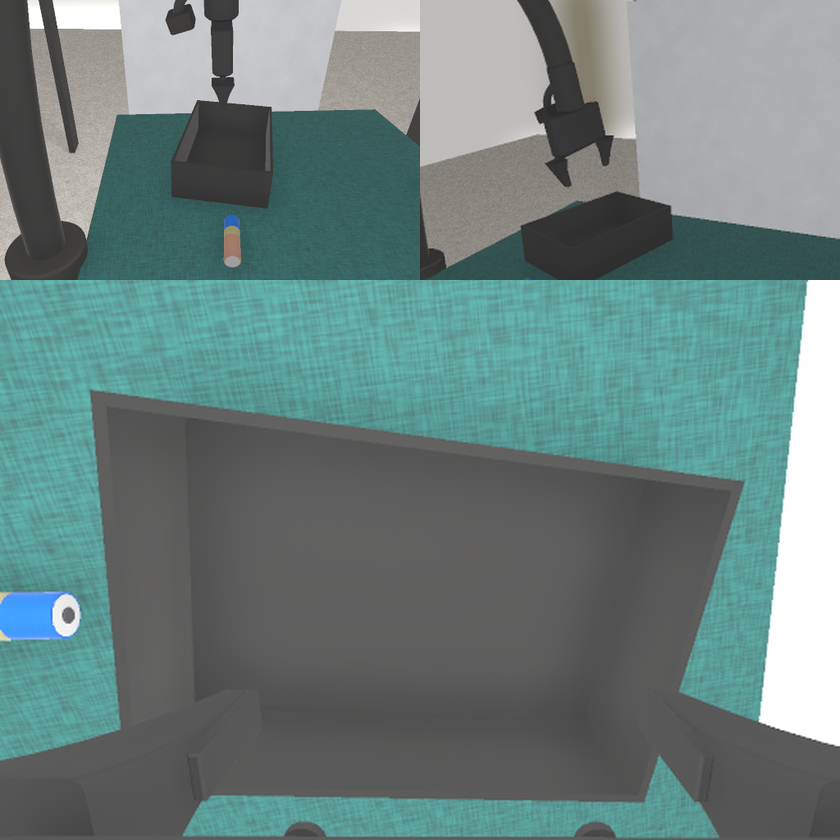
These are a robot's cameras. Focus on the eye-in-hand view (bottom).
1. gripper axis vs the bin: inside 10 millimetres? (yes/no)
no
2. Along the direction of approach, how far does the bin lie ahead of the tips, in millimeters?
132
